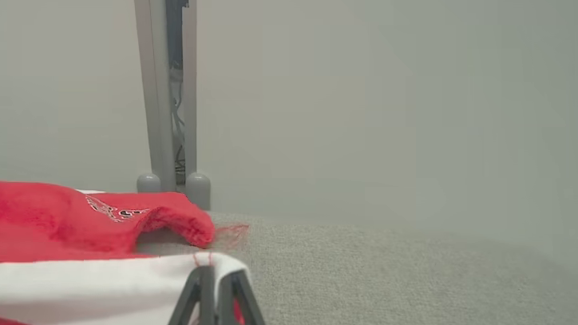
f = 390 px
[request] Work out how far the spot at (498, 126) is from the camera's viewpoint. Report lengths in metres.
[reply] 0.567
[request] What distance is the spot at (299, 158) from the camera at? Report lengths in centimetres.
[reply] 57.6
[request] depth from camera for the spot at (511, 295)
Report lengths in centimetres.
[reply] 28.3
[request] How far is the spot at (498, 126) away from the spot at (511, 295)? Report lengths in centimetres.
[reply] 33.1
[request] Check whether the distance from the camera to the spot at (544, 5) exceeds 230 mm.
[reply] Yes.
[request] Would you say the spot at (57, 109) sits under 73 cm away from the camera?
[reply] Yes.
